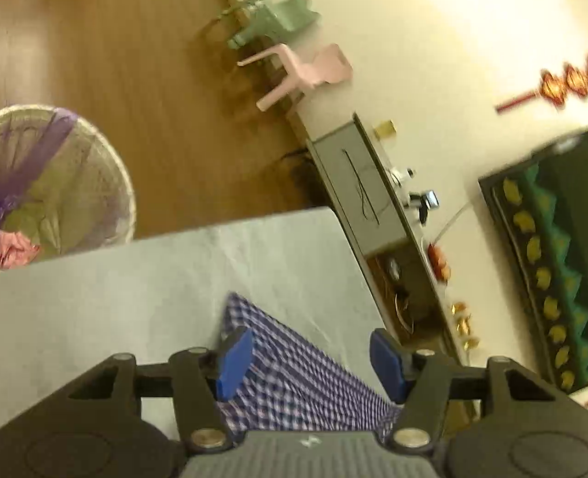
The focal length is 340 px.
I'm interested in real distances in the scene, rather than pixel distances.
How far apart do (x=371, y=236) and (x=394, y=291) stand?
1.095ft

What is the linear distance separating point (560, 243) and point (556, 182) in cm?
30.3

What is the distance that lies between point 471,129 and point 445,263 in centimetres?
70.6

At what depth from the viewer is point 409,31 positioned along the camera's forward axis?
150.8 centimetres

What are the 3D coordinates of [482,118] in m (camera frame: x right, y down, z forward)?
(0.940, -0.624, 1.464)

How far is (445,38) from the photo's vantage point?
1.45m

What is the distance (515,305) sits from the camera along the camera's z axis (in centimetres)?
154.1

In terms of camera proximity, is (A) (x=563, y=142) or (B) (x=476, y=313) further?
(B) (x=476, y=313)

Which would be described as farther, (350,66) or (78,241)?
(350,66)

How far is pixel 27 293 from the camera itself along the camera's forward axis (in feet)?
0.52

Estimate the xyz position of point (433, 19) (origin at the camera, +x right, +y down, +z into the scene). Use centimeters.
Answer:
(72.0, -118.3, 144.3)

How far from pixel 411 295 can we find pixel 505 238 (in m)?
0.57

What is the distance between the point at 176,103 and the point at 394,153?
3.589 feet

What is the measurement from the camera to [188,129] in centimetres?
115.2

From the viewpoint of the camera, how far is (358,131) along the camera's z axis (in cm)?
144.0

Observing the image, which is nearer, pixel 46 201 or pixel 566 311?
pixel 46 201

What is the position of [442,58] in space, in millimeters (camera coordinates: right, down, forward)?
(754, -950, 1476)

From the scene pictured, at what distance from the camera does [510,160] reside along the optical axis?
1.45m

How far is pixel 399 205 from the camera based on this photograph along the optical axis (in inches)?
56.35

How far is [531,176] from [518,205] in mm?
166

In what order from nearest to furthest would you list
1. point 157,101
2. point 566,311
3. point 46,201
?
1. point 46,201
2. point 157,101
3. point 566,311

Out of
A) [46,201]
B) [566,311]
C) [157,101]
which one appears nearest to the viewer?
[46,201]

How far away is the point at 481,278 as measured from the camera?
1.61 m
